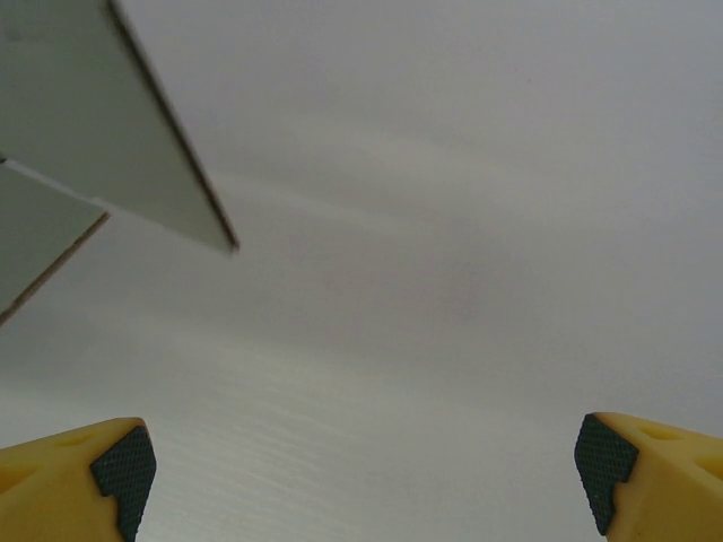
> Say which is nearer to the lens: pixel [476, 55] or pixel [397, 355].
pixel [397, 355]
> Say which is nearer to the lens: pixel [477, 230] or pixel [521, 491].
pixel [521, 491]
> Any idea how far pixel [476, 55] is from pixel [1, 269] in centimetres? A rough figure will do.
26 cm
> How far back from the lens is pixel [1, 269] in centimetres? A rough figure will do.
20 cm
